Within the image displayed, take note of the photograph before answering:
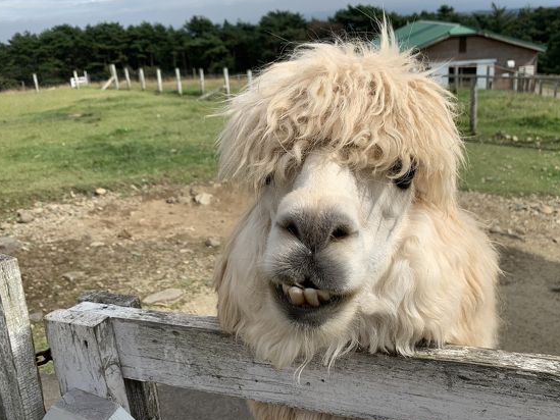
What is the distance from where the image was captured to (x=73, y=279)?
17.1 feet

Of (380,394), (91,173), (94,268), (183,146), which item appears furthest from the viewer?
(183,146)

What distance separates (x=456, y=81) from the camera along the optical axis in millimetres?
15955

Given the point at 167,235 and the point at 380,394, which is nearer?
the point at 380,394

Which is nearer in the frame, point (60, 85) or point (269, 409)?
point (269, 409)

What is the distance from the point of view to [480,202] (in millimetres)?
7562

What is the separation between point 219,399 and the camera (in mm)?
3574

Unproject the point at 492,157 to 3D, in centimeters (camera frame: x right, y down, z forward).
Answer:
(407, -101, 1027)

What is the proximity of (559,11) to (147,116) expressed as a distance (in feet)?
213

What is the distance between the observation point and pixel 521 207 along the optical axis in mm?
7315

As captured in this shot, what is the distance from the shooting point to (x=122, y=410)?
146 cm

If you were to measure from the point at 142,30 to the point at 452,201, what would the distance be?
72128 mm

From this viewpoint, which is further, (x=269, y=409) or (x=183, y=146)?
(x=183, y=146)

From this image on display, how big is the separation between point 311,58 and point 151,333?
3.38 feet

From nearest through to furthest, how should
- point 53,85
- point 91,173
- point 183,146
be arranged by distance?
1. point 91,173
2. point 183,146
3. point 53,85

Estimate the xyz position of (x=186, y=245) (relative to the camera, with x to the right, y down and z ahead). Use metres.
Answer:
(-1.08, 0.41, 6.15)

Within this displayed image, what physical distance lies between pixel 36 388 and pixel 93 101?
22.2m

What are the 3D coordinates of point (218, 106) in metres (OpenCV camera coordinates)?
(-0.26, -0.43, 2.23)

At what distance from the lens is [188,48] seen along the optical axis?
6371 cm

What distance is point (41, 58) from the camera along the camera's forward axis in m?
62.9

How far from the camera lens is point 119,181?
807 centimetres

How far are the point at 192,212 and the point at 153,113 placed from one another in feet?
35.8

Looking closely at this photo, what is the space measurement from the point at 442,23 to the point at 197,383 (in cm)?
4070
